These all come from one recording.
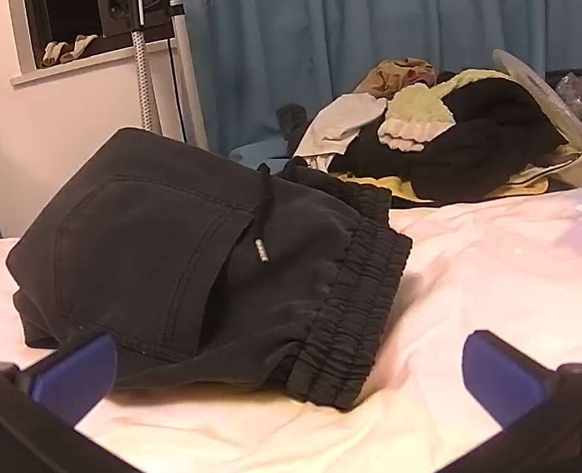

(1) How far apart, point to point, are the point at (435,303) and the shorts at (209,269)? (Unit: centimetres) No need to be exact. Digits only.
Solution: 19
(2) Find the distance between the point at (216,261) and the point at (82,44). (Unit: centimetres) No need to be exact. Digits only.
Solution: 159
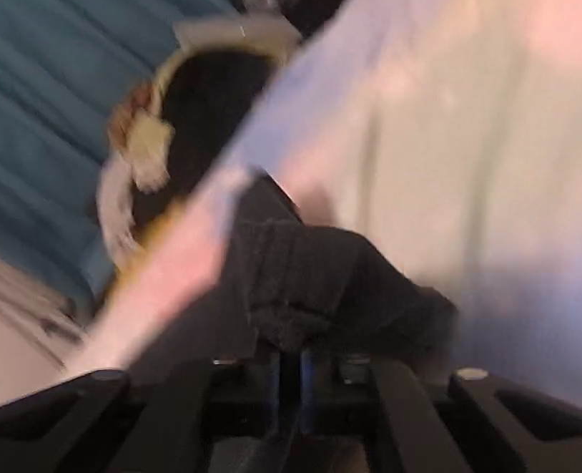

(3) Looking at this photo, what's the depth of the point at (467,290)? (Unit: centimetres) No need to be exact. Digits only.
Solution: 30
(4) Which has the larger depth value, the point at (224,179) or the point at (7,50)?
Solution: point at (7,50)
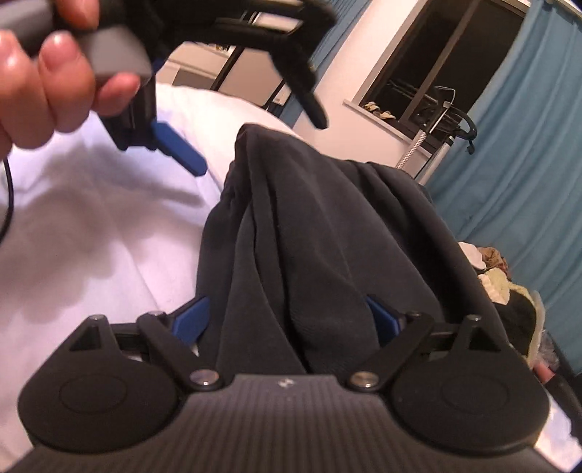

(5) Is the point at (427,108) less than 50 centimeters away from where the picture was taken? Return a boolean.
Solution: False
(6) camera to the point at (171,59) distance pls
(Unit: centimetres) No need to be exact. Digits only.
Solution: 99
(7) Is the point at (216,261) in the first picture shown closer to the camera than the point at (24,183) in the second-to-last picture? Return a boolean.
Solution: True
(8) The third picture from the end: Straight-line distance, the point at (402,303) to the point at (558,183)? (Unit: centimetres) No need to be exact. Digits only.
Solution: 79
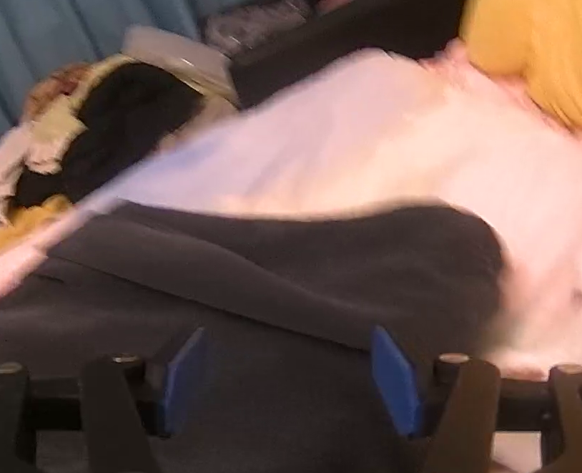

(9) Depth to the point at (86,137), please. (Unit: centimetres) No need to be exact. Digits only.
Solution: 109
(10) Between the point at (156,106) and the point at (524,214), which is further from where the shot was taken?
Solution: point at (156,106)
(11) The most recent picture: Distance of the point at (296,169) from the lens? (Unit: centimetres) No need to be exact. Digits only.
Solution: 51
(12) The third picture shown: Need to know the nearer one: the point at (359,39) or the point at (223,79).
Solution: point at (223,79)
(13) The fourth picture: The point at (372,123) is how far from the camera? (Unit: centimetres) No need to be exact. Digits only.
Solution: 52
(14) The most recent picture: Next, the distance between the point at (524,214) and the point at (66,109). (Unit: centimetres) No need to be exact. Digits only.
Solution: 112
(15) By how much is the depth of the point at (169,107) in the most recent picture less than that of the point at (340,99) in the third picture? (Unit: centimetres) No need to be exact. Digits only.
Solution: 46
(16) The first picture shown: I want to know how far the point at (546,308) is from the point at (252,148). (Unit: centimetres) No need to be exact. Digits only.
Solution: 120
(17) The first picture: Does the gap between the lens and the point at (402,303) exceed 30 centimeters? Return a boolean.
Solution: True
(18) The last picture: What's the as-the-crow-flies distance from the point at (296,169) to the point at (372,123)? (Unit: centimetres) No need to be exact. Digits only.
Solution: 9
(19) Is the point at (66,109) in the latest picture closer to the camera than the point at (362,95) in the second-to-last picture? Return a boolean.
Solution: True
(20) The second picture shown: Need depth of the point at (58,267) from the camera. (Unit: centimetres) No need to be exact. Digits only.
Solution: 156
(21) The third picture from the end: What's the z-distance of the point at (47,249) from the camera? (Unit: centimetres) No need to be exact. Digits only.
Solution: 160
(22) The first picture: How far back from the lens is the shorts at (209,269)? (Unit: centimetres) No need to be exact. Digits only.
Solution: 40
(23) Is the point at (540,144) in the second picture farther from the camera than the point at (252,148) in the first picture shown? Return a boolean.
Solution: False
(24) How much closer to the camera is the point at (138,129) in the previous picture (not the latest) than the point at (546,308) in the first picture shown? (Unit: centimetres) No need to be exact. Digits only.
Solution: 24
